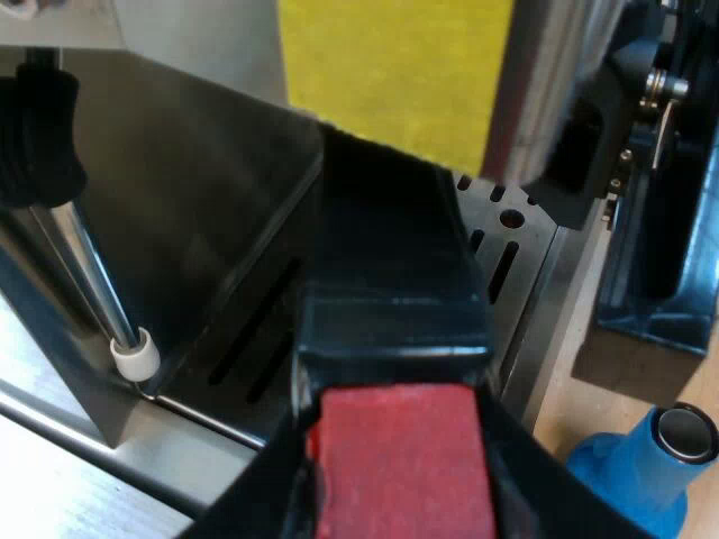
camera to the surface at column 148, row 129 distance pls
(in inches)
Approx. 7.5 in.
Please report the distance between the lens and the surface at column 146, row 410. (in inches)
Approx. 9.6 in.
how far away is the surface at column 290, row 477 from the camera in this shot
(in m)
Approx. 0.086 m.
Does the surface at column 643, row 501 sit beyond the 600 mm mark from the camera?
No.
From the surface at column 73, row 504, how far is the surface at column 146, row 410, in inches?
Approx. 1.5 in.
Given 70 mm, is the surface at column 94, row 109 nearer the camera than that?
No.
